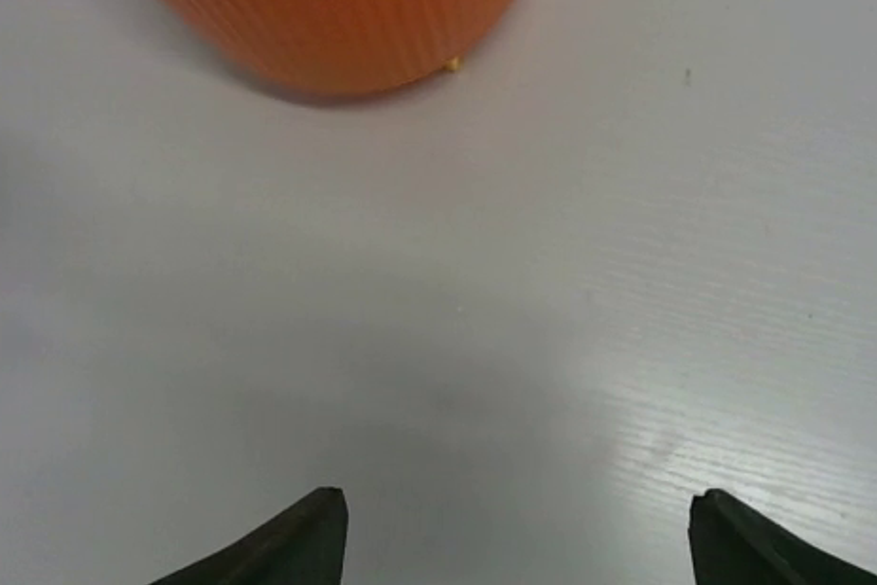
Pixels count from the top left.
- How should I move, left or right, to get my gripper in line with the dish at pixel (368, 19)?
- left
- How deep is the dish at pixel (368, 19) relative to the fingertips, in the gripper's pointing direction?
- ~14 cm
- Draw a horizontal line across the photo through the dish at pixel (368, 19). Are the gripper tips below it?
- yes
